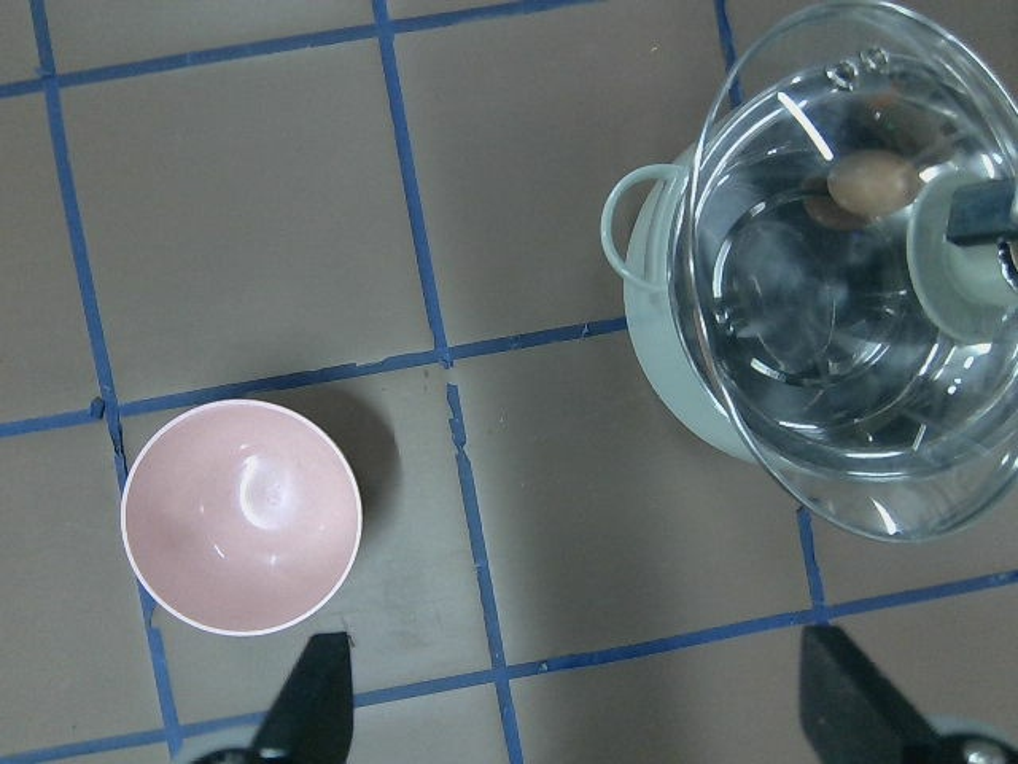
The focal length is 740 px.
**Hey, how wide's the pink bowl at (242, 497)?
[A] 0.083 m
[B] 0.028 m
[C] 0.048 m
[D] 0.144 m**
D

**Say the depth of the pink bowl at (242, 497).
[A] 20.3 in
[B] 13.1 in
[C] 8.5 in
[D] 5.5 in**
A

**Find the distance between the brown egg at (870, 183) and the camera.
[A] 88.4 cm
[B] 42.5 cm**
B

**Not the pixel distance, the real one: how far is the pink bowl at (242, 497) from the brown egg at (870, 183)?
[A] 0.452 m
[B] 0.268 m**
A

